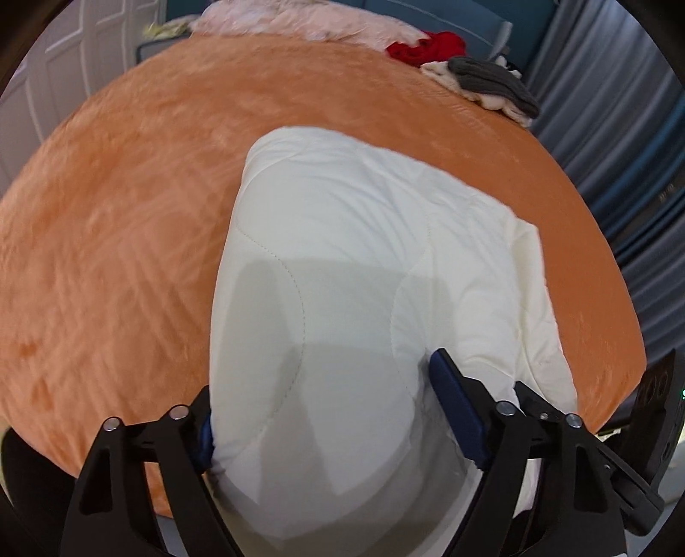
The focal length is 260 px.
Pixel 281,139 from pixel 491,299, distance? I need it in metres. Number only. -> 0.186
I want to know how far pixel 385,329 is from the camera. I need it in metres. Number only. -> 0.115
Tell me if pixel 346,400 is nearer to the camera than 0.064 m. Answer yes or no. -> no
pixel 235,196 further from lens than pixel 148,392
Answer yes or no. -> yes
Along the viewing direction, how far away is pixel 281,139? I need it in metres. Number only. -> 0.175
